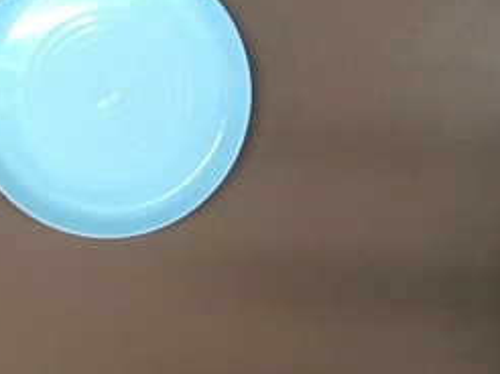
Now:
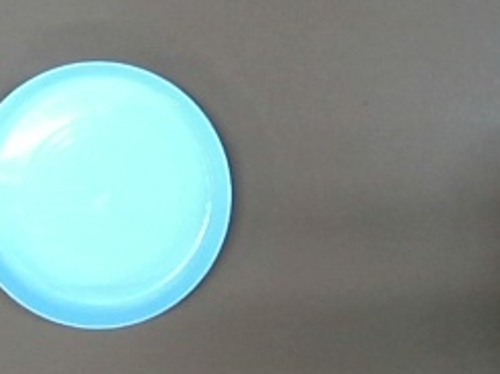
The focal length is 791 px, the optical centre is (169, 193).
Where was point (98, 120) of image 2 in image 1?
[116, 13]
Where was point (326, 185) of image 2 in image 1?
[353, 115]
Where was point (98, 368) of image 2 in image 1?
[86, 277]
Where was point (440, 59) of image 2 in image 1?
out of view
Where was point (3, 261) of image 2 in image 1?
out of view
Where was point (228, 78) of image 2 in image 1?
out of view
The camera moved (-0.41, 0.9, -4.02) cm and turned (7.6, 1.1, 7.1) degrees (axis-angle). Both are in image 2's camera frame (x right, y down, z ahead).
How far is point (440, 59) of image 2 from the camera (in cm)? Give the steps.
Match in image 1: out of view, so can't triangulate
Depth ≈ 56.8 cm
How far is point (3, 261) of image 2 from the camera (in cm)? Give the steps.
Match in image 1: out of view, so can't triangulate
Depth ≈ 55.8 cm
